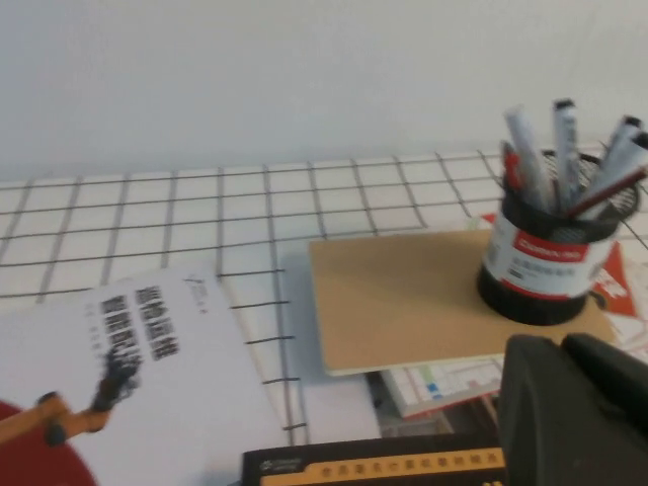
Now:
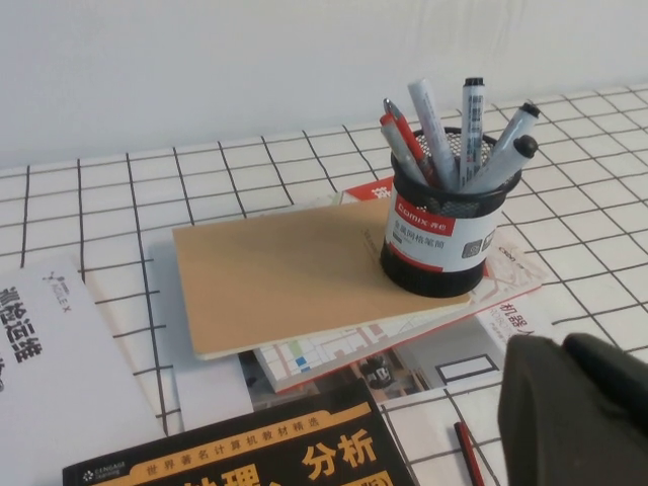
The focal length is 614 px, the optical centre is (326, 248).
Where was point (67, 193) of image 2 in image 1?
[208, 200]
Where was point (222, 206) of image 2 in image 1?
[352, 222]
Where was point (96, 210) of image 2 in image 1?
[234, 217]
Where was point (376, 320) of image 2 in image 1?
hidden
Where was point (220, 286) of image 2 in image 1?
[351, 302]
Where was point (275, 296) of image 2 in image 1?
[407, 318]
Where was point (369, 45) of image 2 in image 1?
[516, 67]
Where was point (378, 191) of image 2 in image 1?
hidden
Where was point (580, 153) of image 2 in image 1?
out of view
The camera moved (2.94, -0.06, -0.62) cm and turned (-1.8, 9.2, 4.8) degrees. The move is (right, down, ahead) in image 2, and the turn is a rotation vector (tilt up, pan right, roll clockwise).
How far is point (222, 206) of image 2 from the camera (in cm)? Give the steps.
In image 1: (352, 222)
Lens distortion: small
With the camera's turn undone = (352, 222) rotated by (1.8, -9.2, -4.8) degrees = (250, 204)
Disparity in x = 250 - 222 = 28 px
Pixels from centre = 250 - 326 = -76 px
Depth = (focal length · move right - pixels from centre · move ahead) / disparity = (614 · 2.94 - (-76) · (-0.62)) / 28 = (1805.16 - 47.12) / 28 = 1758.04 / 28 = 62.8 cm
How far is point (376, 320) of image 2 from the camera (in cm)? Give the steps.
In image 1: hidden, so can't triangulate
Depth ≈ 47.2 cm
